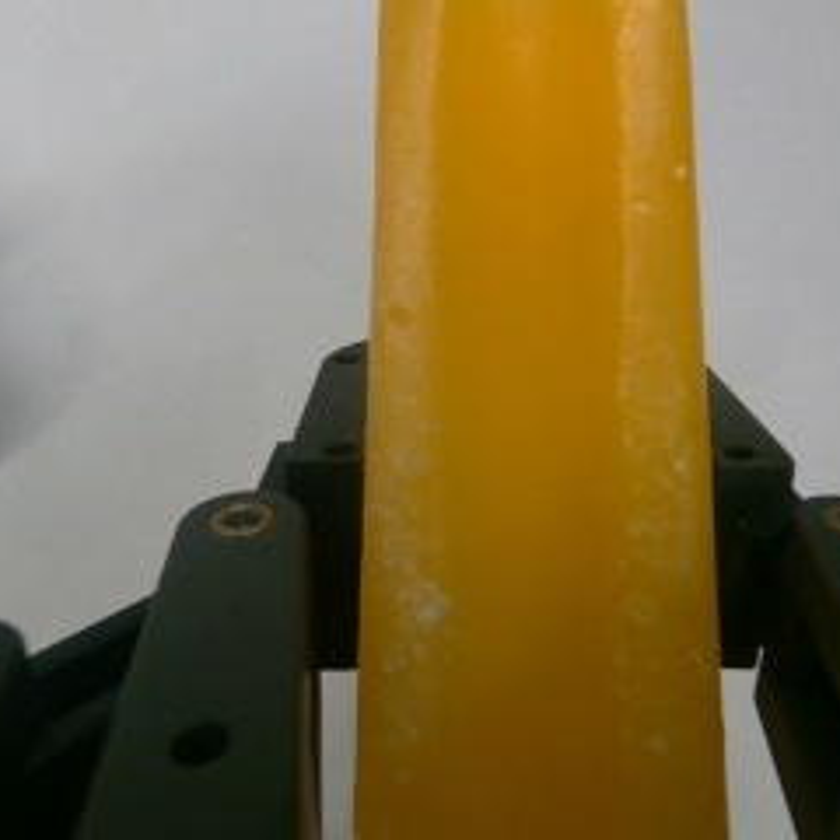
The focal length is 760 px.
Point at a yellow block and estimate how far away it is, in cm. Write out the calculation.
Position in the image: (537, 596)
Opposite edges: (369, 420), (705, 420)
Apparent size = 705 - 369 = 336 px
Actual size ≈ 3.3 cm
Depth = focal length · actual size / apparent size = 760 · 3.3 / 336 = 7.5 cm
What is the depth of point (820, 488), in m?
0.213
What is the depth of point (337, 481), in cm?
8.4
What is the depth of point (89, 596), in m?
0.188
